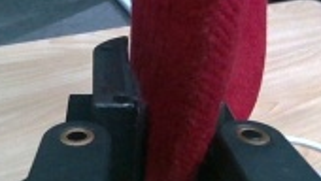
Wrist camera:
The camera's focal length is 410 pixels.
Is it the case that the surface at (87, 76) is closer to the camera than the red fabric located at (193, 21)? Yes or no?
No
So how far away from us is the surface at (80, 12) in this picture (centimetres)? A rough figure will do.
165 centimetres
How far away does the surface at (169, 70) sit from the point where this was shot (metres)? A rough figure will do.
0.08 metres
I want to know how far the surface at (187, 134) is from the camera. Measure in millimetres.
79 millimetres
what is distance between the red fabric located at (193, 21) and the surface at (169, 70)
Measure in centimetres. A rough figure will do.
1 centimetre
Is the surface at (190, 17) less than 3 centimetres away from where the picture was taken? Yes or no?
No
